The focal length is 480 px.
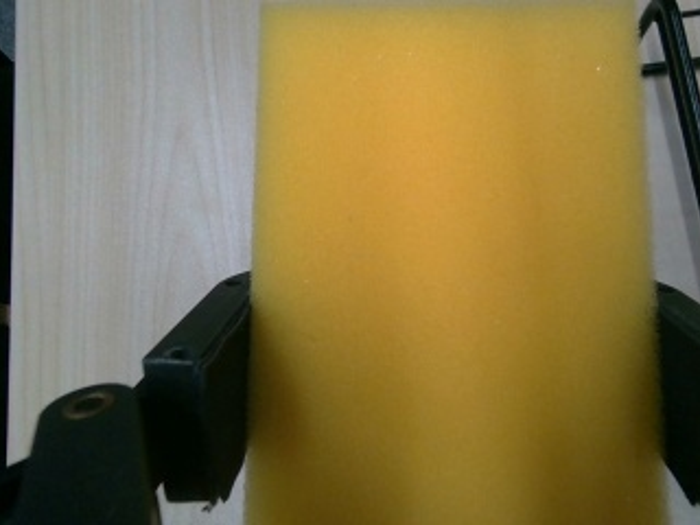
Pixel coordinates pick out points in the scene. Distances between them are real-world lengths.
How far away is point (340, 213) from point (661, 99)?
0.163 m

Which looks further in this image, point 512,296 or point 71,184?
point 71,184

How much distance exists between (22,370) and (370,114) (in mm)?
182

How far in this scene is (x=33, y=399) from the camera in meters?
0.185

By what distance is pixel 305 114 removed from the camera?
2.85 inches

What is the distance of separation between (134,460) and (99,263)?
0.157 metres

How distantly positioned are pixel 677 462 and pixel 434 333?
0.041 m

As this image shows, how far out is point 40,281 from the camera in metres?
0.193

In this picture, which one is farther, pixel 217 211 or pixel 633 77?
pixel 217 211

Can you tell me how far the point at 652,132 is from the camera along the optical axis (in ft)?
0.544

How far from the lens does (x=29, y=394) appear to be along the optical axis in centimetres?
18.6

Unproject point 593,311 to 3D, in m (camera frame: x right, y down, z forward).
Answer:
(0.034, 0.007, 0.064)

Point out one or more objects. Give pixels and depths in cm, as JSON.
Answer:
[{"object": "sponge", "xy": [453, 263], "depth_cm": 6.5}]

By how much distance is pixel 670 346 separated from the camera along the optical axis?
66mm

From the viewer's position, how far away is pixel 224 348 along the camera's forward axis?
0.067 m

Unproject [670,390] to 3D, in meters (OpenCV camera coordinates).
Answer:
(0.048, 0.019, 0.066)

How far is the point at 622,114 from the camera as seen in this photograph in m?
0.068
